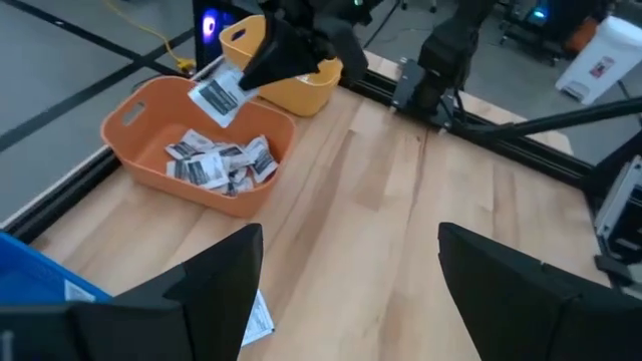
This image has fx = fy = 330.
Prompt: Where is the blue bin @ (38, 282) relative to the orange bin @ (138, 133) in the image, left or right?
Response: Left.

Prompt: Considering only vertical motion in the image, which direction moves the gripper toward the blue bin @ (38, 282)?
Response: Down.

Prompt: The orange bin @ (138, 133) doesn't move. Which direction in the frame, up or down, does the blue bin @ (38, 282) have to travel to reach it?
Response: Up.

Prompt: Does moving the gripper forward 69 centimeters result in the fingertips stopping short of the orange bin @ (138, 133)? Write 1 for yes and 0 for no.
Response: 0

